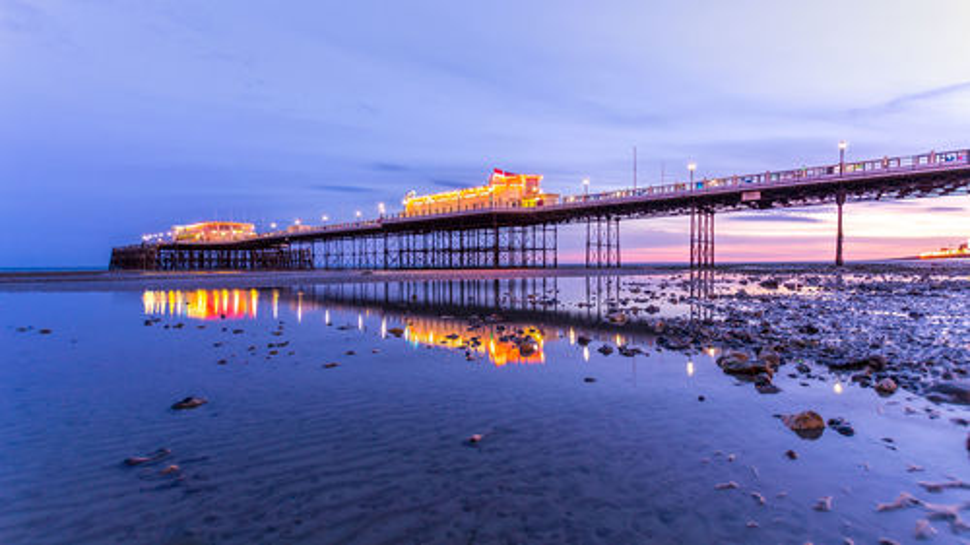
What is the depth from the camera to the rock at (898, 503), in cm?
370.6
